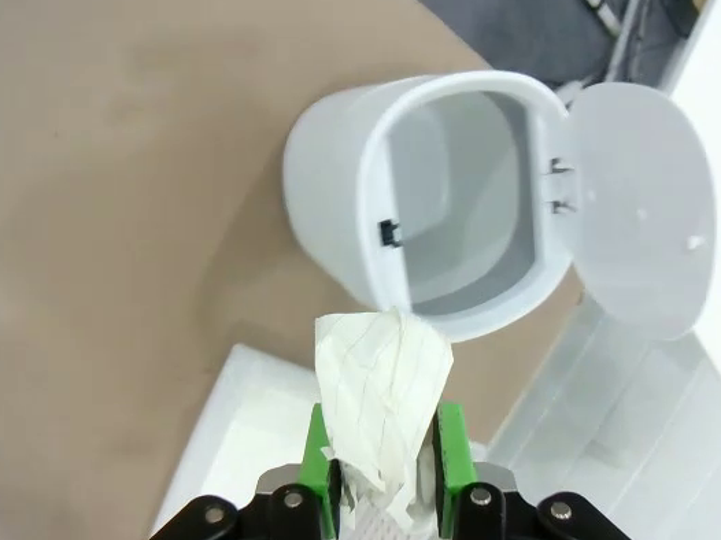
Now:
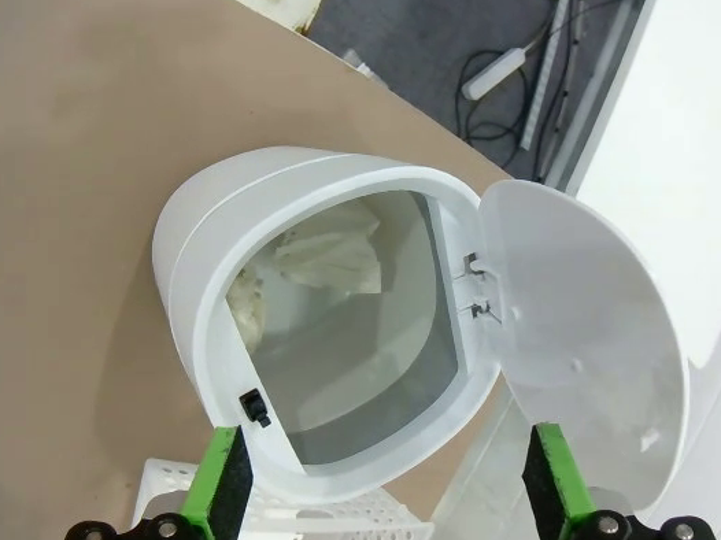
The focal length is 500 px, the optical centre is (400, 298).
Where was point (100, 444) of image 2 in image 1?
[194, 321]
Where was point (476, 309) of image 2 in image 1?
[556, 203]
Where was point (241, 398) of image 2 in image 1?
[380, 223]
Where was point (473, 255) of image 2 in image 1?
[557, 159]
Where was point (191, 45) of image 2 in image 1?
out of view
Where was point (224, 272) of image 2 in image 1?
[392, 110]
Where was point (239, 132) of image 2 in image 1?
[366, 69]
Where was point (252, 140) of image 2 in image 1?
[376, 78]
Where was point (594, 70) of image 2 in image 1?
hidden
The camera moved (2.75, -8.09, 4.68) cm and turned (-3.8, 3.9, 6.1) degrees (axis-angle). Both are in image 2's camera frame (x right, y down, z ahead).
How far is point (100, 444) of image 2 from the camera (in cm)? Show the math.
In image 1: (194, 321)
Lens distortion: too large to triangulate
Estimated depth ≈ 26.5 cm
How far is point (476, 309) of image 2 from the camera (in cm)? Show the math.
In image 1: (556, 203)
Lens distortion: too large to triangulate
Estimated depth ≈ 21.3 cm
